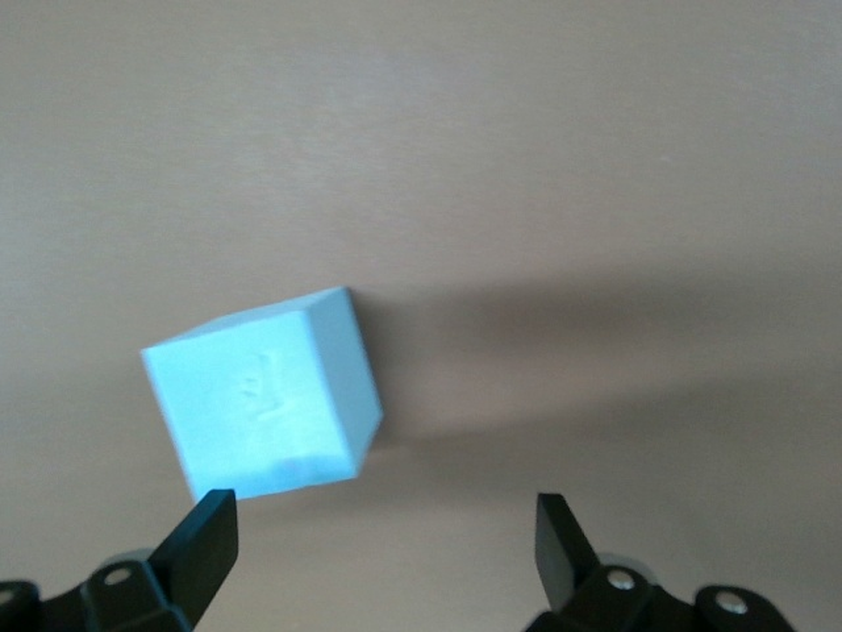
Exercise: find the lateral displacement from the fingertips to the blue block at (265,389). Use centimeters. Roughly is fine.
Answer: left: 4
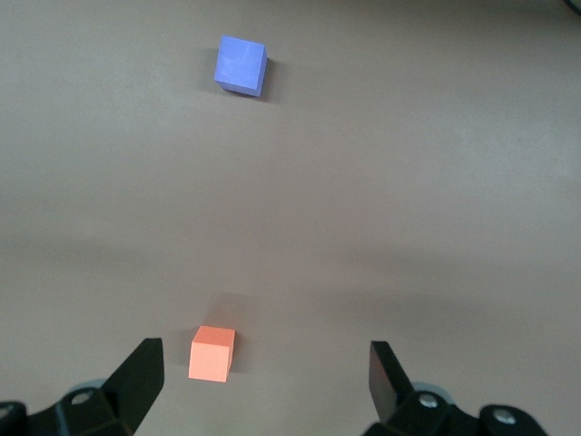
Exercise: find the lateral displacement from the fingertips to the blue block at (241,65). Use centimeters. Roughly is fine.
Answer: left: 6
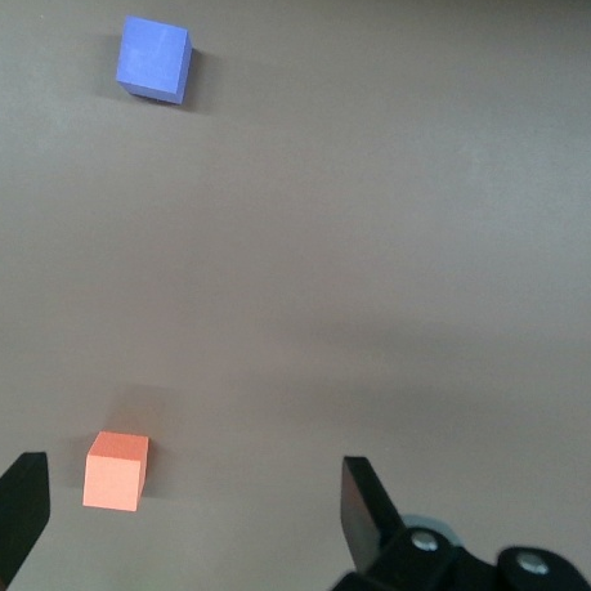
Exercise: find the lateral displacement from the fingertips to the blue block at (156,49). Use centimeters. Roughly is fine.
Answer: left: 6
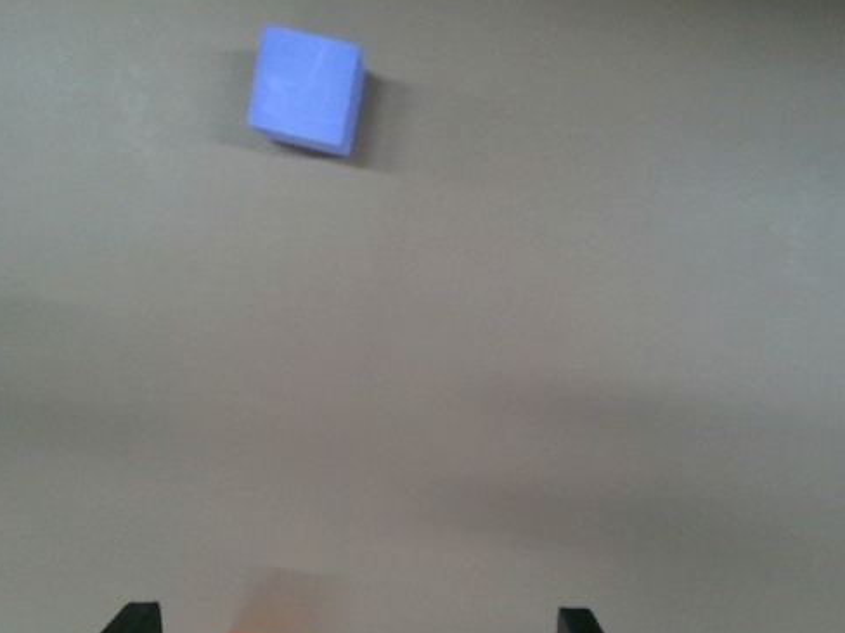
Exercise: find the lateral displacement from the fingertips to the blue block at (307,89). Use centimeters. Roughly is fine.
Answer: left: 5
